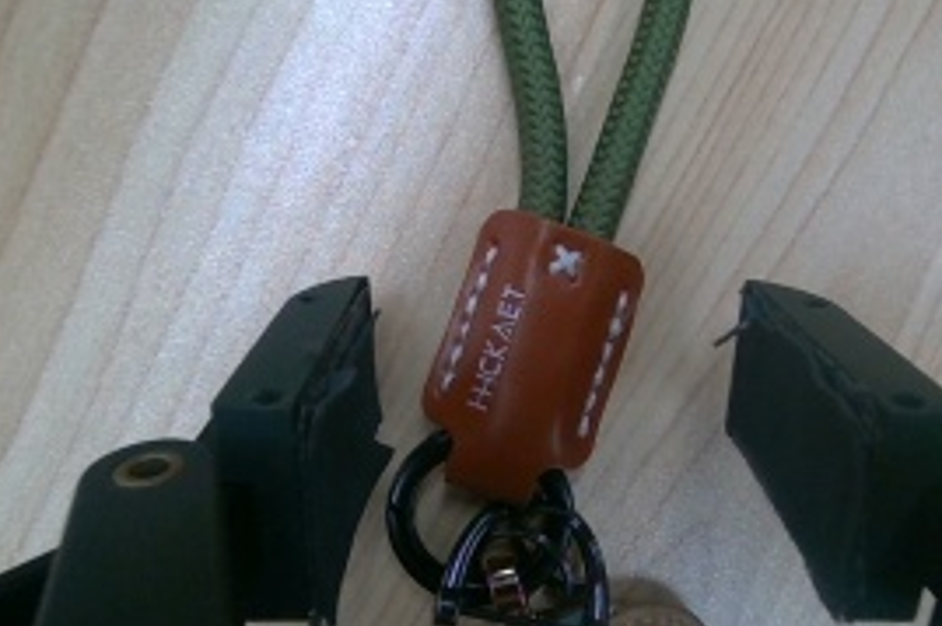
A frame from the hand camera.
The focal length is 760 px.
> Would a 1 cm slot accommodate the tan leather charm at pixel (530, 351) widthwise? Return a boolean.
false
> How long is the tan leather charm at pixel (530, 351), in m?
0.040 m
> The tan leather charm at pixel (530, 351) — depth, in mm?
107 mm
